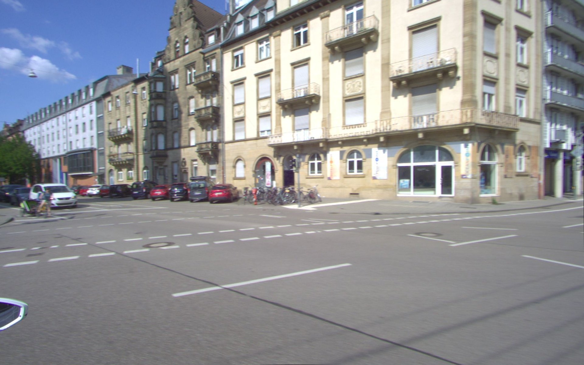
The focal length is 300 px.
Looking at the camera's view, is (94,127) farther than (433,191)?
Yes

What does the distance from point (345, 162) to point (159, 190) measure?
1804 centimetres

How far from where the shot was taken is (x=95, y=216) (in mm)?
15488

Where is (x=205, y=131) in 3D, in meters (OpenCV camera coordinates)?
(-10.01, -6.25, 34.24)

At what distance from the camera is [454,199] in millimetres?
19123

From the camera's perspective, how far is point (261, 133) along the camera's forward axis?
2926 cm

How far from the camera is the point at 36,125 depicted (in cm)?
7552

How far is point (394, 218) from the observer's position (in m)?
13.6

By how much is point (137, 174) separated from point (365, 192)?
34972 mm

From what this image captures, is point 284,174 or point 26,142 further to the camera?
point 26,142

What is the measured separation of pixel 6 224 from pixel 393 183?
21446mm

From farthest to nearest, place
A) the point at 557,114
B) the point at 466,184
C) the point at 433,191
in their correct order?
the point at 557,114, the point at 433,191, the point at 466,184

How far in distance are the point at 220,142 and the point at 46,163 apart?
5917 cm

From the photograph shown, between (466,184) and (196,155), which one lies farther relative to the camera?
(196,155)

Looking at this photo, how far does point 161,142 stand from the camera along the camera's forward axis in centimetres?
3901

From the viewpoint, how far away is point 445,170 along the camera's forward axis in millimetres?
23939

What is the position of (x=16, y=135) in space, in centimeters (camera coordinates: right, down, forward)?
(-6510, -1189, 7056)

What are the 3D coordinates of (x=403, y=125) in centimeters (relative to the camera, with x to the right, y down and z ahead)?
(752, -406, 2020)

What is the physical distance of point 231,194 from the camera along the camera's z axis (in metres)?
23.6

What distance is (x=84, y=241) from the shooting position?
8.40 m

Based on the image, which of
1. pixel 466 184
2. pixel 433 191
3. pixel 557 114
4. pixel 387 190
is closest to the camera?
pixel 466 184

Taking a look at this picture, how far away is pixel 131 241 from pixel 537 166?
2656 centimetres

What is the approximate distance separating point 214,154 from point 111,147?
27.9m
